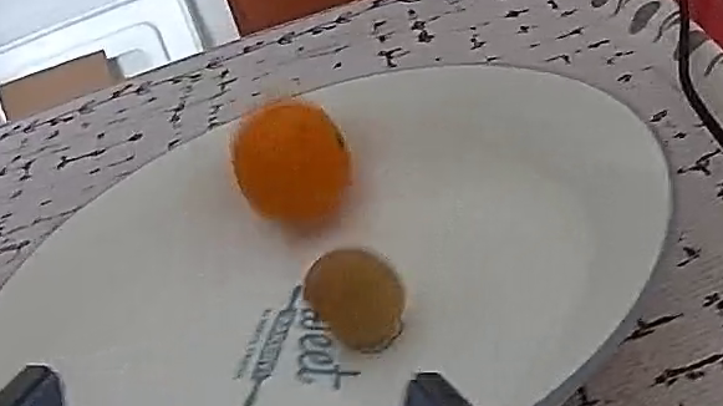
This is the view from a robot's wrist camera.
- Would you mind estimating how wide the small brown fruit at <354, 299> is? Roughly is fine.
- 3 centimeters.
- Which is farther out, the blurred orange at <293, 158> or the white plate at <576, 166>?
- The blurred orange.
